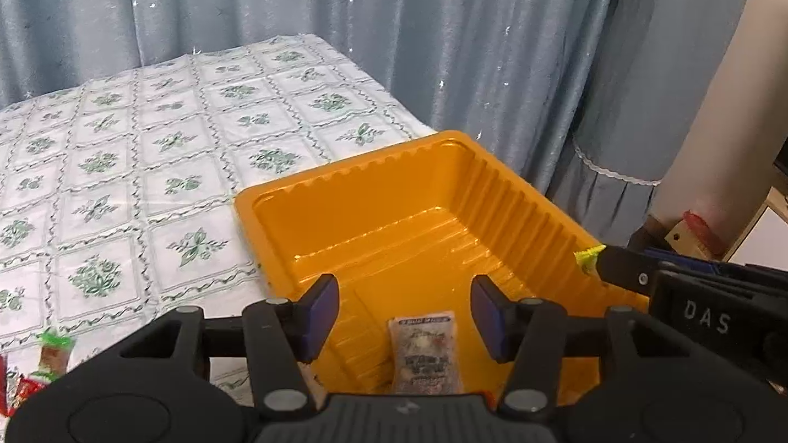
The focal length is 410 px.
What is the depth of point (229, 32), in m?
0.69
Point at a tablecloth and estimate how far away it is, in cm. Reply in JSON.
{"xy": [114, 165], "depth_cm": 37.7}
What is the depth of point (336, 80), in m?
0.57
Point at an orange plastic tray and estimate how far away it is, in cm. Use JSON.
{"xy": [362, 161], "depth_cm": 33.1}
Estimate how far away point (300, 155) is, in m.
0.43
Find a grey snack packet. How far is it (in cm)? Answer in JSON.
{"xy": [424, 355], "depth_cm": 24.3}
